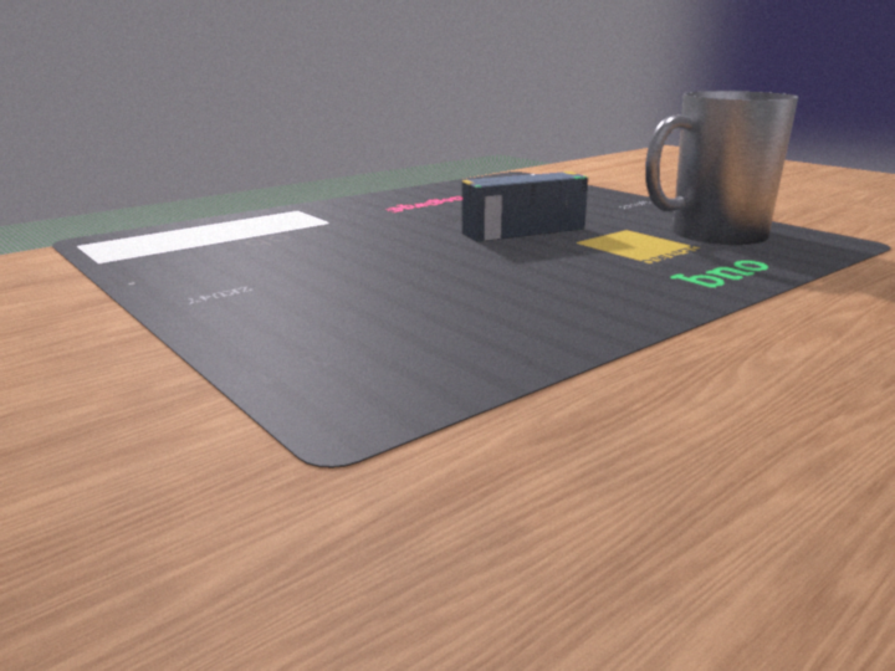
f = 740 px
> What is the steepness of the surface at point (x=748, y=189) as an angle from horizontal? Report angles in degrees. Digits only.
88
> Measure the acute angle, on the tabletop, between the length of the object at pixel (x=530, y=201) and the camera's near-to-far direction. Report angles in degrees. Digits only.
66
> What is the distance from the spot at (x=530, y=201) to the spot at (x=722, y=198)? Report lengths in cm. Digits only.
13
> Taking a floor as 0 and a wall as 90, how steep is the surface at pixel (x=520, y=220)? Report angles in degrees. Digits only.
90
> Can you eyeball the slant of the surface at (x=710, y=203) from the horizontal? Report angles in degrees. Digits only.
88
